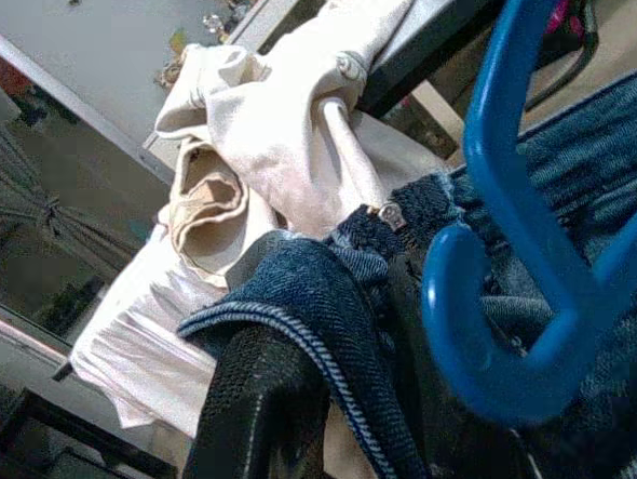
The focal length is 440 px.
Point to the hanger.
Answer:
[490, 340]

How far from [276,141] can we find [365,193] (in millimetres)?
61

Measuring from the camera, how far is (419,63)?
271mm

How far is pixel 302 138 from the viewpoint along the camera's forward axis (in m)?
0.25

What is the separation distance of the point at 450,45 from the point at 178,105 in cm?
21.2

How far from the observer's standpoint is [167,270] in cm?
44.7

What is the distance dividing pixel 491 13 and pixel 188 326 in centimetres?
26.3

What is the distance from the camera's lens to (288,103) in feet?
0.84

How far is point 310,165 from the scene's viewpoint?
25.8 cm

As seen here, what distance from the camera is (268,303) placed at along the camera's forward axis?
0.06 metres

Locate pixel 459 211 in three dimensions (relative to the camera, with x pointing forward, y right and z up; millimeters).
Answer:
(118, 38, 7)

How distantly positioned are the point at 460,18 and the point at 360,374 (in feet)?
0.82

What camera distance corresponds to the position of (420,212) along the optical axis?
12.1cm

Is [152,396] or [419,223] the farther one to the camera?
[152,396]

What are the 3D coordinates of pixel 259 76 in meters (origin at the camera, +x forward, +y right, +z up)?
(0.354, -0.048, 0.132)

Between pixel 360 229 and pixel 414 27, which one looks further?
pixel 414 27

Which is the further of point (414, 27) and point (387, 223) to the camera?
point (414, 27)

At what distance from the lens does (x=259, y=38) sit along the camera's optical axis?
4.000ft
